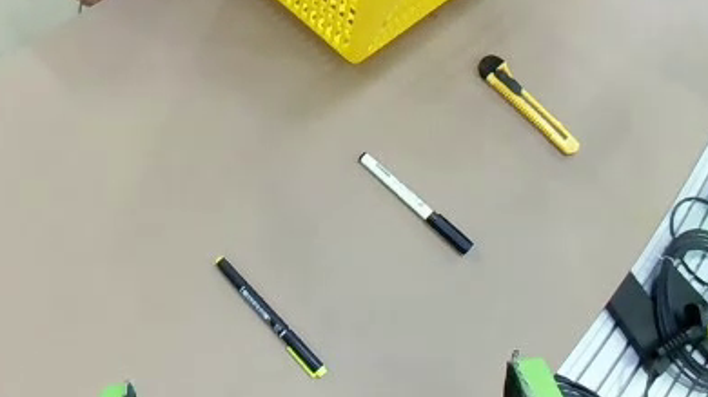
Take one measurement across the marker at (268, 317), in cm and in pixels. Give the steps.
Real size: about 13.3 cm
Edge pixels: (216, 262), (322, 375)
Size in pixels = sqrt((322 - 216)^2 + (375 - 262)^2) = 155 px
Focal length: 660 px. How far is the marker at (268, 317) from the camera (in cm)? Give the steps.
Depth = focal length * real size / size in pixels = 660 * 13.3 / 155 = 56.6 cm
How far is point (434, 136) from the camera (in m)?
0.656
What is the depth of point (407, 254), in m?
0.594
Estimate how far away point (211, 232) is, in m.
0.580
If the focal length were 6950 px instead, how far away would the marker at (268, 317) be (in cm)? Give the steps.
Depth = focal length * real size / size in pixels = 6950 * 13.3 / 155 = 596.4 cm
